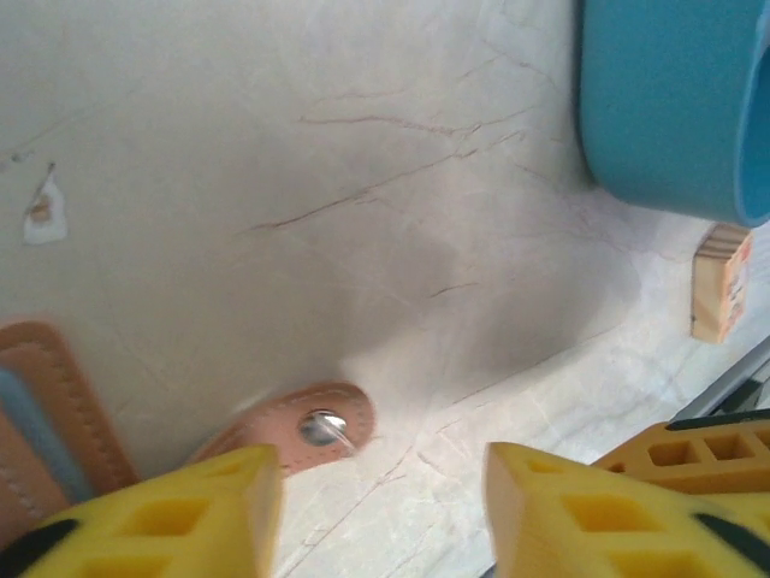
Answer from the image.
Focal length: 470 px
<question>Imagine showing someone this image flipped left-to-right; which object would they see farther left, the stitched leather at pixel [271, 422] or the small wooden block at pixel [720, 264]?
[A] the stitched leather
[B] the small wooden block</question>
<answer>B</answer>
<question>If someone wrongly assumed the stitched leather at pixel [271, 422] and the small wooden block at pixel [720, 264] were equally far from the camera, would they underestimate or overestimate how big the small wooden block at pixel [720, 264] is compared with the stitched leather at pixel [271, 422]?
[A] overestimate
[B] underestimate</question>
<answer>B</answer>
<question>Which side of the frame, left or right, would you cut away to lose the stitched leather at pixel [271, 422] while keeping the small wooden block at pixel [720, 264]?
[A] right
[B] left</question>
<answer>B</answer>
